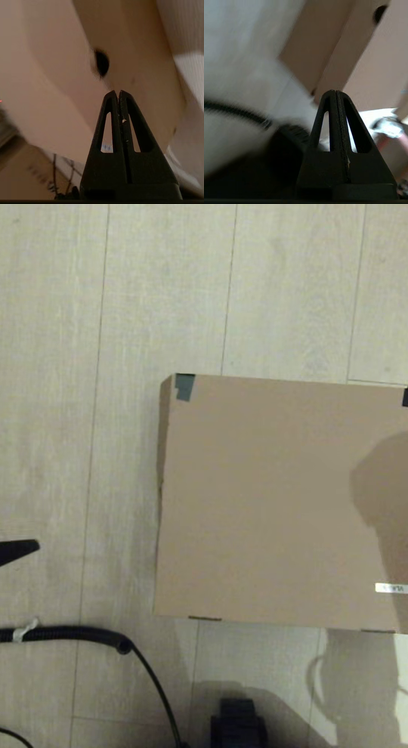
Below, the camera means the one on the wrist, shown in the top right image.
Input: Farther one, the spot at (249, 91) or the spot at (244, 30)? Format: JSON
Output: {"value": "spot at (249, 91)"}
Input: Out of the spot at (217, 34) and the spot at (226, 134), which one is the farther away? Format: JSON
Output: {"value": "spot at (226, 134)"}
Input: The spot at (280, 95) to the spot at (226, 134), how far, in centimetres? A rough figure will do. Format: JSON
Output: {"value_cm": 16}
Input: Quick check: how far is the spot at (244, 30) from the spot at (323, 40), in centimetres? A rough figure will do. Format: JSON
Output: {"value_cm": 13}
